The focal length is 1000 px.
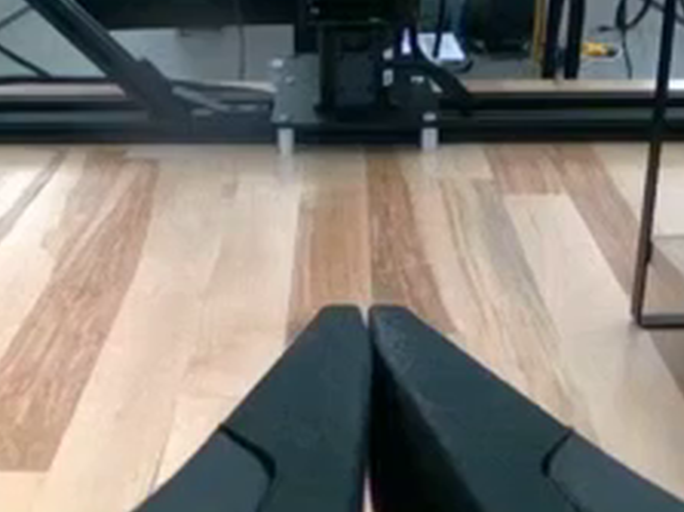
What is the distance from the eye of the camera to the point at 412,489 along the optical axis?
8.5cm

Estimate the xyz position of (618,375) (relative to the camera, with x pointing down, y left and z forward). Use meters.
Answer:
(0.052, -0.122, 0.460)

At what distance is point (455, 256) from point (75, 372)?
0.227 m

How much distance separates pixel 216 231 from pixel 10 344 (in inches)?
6.32

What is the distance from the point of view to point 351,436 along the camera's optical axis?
76 millimetres

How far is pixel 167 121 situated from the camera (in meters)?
0.757

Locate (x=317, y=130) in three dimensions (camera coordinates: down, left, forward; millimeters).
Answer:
(-94, 20, 736)

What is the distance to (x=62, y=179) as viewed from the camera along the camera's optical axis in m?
0.685

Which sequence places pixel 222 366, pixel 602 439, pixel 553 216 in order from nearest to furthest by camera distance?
1. pixel 602 439
2. pixel 222 366
3. pixel 553 216

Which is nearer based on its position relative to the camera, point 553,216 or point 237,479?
point 237,479

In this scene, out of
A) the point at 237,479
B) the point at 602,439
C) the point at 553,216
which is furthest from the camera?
the point at 553,216

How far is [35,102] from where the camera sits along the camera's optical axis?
798mm

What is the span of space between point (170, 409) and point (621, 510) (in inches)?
14.93

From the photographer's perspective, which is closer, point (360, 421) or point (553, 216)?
point (360, 421)

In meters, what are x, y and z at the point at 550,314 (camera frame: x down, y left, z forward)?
(0.028, -0.103, 0.510)

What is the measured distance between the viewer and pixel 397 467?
89 millimetres

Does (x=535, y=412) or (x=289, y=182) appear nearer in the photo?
(x=535, y=412)

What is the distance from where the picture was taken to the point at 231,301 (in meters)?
0.522

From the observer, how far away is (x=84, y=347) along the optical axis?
47.8cm

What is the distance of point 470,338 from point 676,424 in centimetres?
10.2

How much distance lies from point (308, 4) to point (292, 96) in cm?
7.9

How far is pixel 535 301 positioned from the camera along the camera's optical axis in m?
0.524
